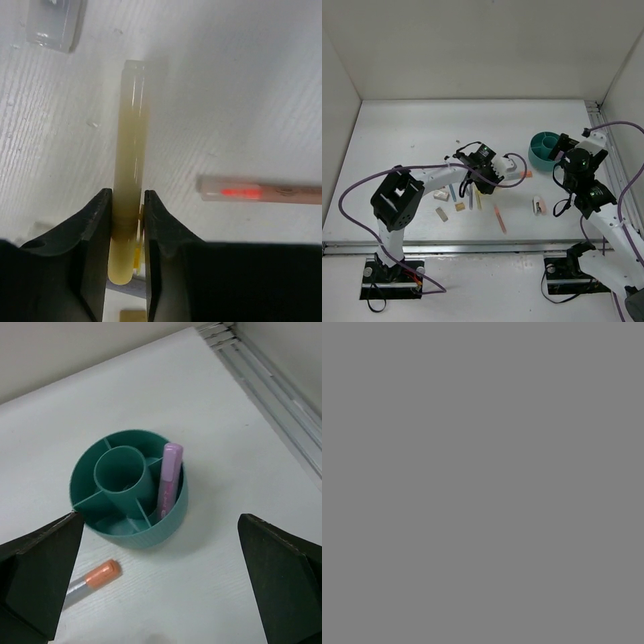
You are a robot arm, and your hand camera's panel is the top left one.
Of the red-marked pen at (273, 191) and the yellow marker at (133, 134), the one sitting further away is the red-marked pen.
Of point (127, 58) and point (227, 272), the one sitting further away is point (127, 58).
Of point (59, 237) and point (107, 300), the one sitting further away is point (107, 300).
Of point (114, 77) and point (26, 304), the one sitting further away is point (114, 77).
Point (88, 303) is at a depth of 7.0 centimeters.
